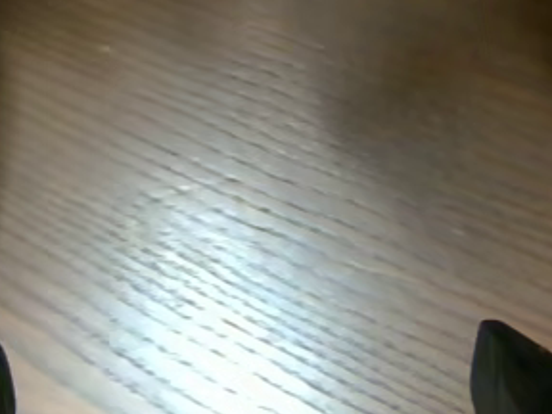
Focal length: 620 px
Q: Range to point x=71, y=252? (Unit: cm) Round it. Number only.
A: 19
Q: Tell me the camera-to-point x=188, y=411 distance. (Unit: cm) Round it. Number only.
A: 19
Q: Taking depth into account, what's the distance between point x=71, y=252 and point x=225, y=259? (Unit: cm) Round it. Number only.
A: 5
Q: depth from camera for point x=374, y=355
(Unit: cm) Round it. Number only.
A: 17
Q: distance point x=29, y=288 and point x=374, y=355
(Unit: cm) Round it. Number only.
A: 11
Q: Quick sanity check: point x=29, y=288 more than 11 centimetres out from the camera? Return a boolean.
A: true
